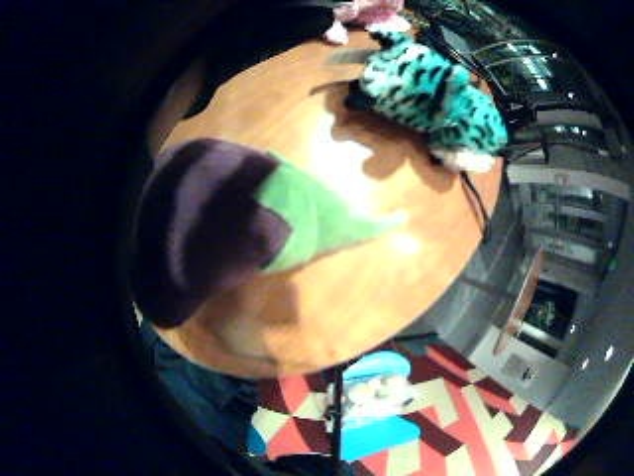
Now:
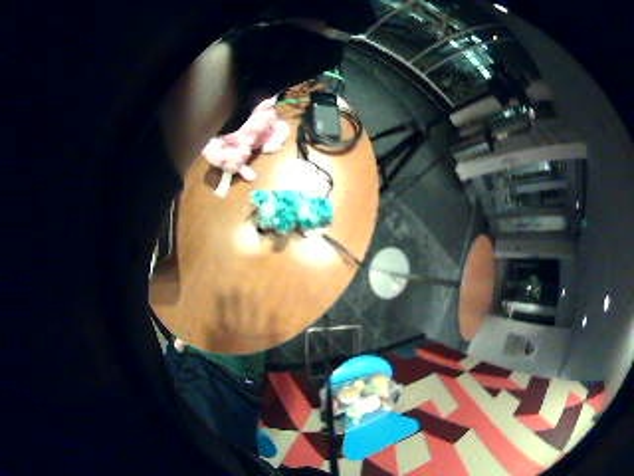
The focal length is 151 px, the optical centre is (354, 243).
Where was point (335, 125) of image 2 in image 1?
out of view
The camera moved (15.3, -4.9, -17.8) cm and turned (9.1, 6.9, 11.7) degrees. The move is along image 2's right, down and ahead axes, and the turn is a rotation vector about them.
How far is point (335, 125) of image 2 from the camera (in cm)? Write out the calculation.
Same point in image 1: out of view, so can't triangulate
Estimated depth ≈ 30.5 cm
